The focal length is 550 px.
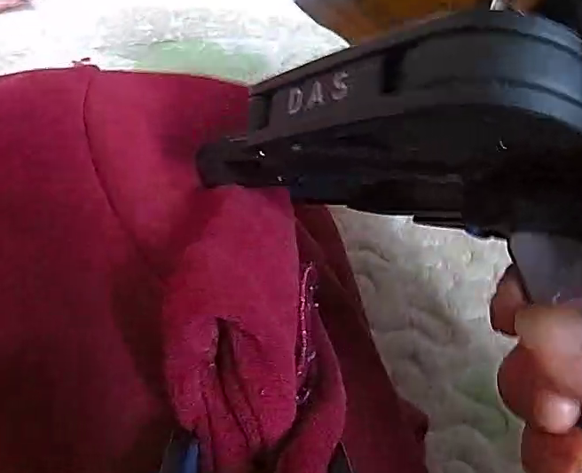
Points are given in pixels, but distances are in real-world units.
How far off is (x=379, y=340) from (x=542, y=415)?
11.9 centimetres

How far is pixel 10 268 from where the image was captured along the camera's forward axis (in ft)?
0.465

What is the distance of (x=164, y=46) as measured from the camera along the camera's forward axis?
1.284 ft

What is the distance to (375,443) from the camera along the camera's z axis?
6.23 inches

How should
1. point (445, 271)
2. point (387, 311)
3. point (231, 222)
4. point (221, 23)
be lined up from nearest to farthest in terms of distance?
point (231, 222), point (387, 311), point (445, 271), point (221, 23)

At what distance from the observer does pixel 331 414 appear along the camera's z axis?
112mm

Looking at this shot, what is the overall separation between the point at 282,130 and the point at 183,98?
0.100m

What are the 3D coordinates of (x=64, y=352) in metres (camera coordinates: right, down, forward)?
(-0.058, 0.029, 0.130)

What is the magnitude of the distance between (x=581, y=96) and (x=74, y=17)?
1.485ft

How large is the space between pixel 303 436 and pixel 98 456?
1.99 inches

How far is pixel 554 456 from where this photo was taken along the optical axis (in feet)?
0.324

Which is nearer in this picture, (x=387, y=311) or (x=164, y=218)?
(x=164, y=218)

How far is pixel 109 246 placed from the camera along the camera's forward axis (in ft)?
0.499

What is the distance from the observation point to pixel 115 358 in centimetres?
13.2

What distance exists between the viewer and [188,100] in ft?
0.673

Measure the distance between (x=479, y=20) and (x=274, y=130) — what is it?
0.175 feet

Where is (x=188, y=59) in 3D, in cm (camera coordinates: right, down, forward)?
(-7.1, -12.8, 37.3)

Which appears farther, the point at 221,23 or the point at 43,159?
the point at 221,23

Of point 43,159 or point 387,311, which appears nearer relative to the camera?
point 43,159

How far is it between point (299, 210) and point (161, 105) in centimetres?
7.2

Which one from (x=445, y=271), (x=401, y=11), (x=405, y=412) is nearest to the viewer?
(x=405, y=412)

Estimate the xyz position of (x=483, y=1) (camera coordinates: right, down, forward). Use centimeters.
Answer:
(84.2, -105.8, 215.4)

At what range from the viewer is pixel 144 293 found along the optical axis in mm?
145
